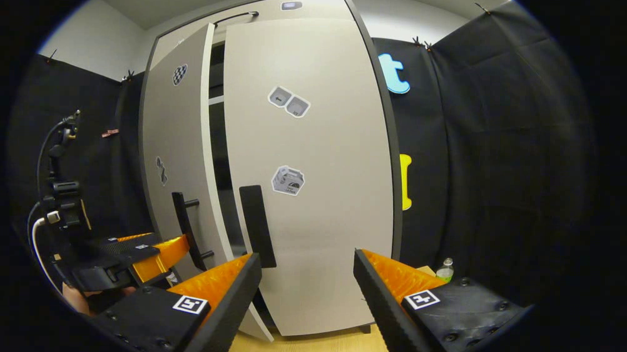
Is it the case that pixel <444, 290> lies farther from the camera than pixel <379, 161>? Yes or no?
no
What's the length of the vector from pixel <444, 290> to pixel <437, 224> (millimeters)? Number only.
1155
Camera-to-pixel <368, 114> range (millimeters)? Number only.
310
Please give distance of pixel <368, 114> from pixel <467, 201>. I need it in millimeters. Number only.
909
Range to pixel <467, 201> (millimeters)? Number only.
811
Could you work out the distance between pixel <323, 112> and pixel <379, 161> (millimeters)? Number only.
130
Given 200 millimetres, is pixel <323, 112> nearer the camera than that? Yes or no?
no
